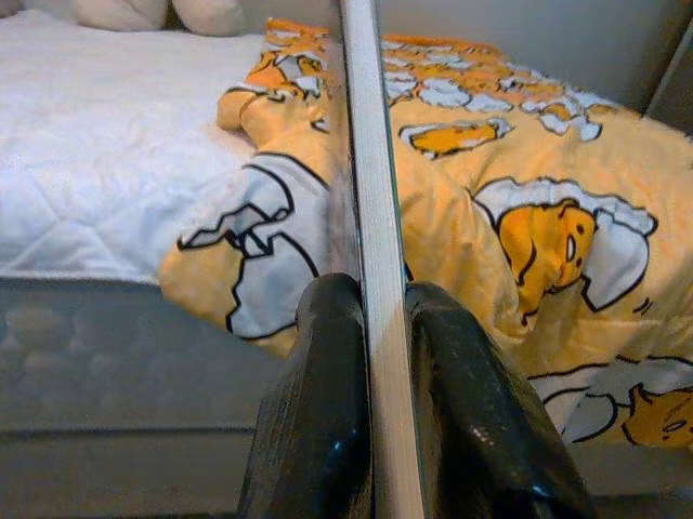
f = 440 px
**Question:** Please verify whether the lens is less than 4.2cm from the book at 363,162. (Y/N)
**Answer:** N.

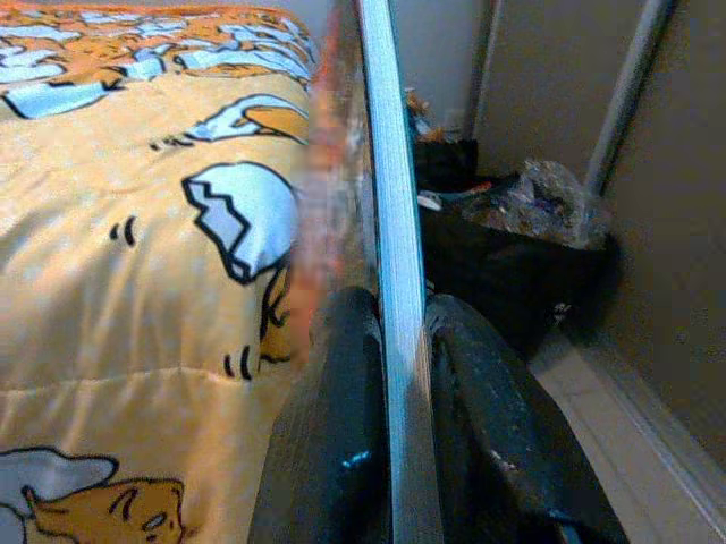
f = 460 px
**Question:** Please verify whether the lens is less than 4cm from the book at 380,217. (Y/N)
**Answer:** N.

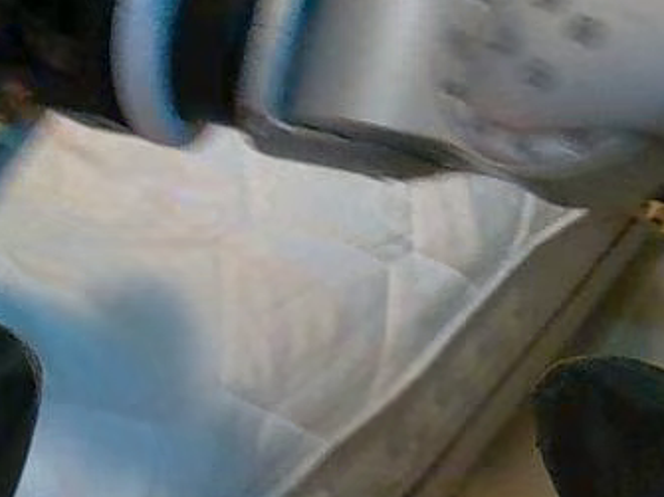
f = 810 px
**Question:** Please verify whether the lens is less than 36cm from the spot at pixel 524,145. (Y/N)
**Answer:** Y.

